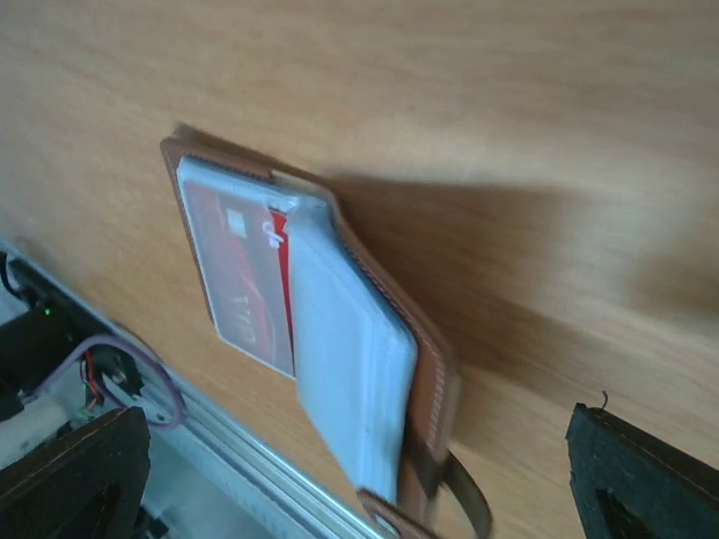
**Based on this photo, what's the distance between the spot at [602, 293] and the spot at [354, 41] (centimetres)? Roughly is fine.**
about 9 cm

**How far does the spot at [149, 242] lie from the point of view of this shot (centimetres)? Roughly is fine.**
about 25 cm

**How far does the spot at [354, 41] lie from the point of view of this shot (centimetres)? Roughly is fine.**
about 12 cm

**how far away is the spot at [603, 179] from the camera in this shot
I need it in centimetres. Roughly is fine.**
about 10 cm

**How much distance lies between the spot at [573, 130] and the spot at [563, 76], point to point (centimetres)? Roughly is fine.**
about 1 cm

